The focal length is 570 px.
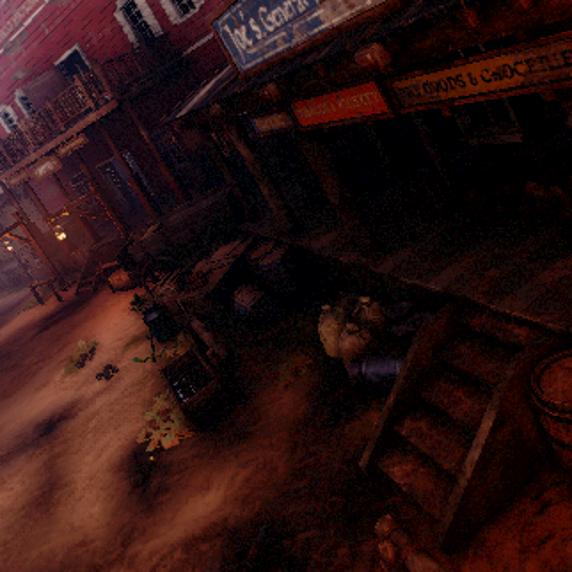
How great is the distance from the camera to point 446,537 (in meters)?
4.85

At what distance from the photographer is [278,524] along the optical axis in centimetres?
608

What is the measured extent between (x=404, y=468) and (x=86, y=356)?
9.44 meters

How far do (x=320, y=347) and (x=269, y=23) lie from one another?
4667 mm

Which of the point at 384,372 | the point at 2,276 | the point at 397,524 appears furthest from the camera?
the point at 2,276

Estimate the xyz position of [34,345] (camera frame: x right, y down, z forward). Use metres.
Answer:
(-7.41, 1.67, 16.42)

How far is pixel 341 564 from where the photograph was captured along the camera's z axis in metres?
5.35

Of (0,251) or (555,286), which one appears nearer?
(555,286)

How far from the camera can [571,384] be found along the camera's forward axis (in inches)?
172

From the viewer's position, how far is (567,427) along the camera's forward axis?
4267mm

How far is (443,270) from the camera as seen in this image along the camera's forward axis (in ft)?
21.1

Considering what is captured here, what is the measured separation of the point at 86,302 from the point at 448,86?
15.7 m

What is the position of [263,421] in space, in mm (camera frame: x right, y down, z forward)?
(-331, 1690, 7648)

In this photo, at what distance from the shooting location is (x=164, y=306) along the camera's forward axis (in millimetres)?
11394

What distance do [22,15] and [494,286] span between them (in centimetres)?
2003

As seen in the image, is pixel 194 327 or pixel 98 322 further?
pixel 98 322

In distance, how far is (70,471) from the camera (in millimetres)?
9052

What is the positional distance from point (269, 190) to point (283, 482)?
4.74 meters

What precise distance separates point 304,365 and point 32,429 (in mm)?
6282

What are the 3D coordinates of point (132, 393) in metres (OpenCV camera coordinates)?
(-2.80, 1.87, 10.36)

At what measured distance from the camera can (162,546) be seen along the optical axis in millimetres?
6647

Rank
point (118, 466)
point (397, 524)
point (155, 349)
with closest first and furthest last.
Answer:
point (397, 524), point (118, 466), point (155, 349)

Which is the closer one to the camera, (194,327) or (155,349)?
(194,327)
